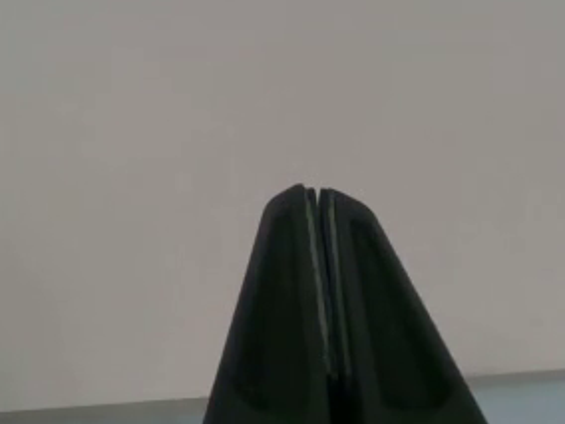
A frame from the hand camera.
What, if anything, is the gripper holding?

Nothing visible

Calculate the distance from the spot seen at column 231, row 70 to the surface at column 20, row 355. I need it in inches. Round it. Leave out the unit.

9

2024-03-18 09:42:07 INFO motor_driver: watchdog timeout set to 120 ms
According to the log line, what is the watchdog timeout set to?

120 ms

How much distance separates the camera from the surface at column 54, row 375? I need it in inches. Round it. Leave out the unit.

12

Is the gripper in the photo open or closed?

Closed, or very nearly

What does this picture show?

Two dark gripper fingers point up from the bottom of the picture in front of a plain, pale grey surface, with a bluish-grey strip along the lower edge.

